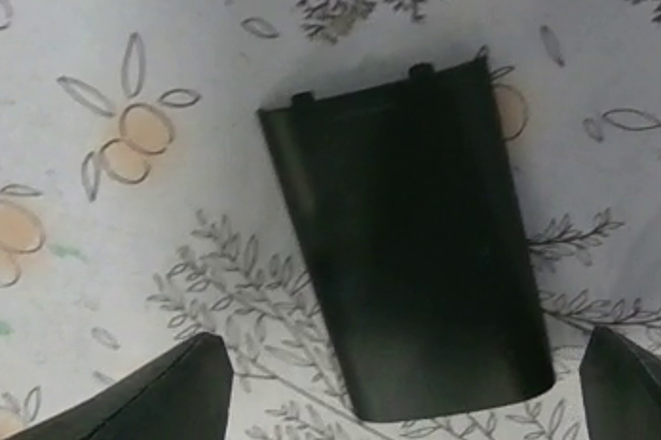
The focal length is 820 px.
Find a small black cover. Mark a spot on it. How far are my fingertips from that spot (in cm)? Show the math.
Where the fingertips would meet: pixel (404, 349), depth ≈ 14.9 cm
Small black cover: pixel (392, 167), depth ≈ 13.7 cm
Ahead = object depth - fingertip depth = 13.7 - 14.9 = -1.2 cm
Right of the fingertips ≈ -0.2 cm
Down from the fingertips ≈ -3.2 cm
Distance = sqrt(ahead^2 + right^2 + down^2) = sqrt((-1.2)^2 + (-0.2)^2 + (-3.2)^2) = 3.4 cm
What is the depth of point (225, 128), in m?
0.142
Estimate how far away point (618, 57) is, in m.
0.130
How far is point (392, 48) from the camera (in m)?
0.133
